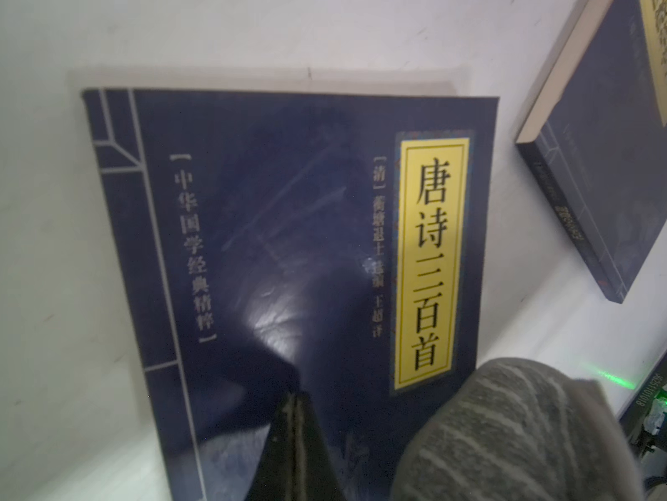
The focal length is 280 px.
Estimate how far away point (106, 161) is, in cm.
6.4
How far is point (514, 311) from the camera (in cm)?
16.3
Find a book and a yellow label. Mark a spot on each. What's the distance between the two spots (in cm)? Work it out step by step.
Book: pixel (299, 211), depth: about 8.6 cm
Yellow label: pixel (432, 180), depth: about 10.1 cm
Difference across the image: about 5.0 cm
Depth difference = 10.1 - 8.6 = 1.5 cm
Straight-line distance = sqrt(difference across the image^2 + depth difference^2) = sqrt(5.0^2 + 1.5^2) = 5.2 cm
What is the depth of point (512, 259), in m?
0.150
